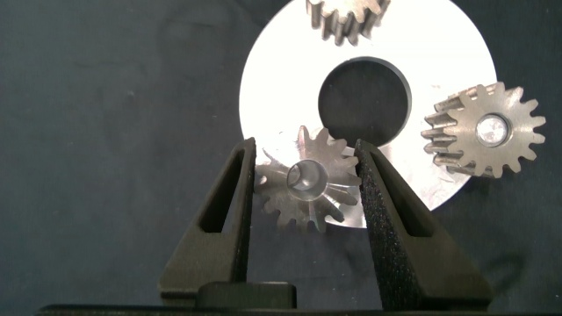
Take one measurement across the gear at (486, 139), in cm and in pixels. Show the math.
Real span ≈ 4.2 cm
Opposite edges: (471, 88), (498, 177)
Apparent span = √((498 − 471)² + (177 − 88)²) = 93 px
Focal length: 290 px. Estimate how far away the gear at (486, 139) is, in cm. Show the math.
Distance from the camera = focal length × real span ÷ apparent span = 290 × 4.2 ÷ 93 = 13.1 cm
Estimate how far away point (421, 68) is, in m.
0.152
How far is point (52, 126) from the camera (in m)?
0.181
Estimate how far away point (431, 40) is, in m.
0.150
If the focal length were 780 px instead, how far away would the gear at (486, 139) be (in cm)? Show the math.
Distance from the camera = focal length × real span ÷ apparent span = 780 × 4.2 ÷ 93 = 35.2 cm
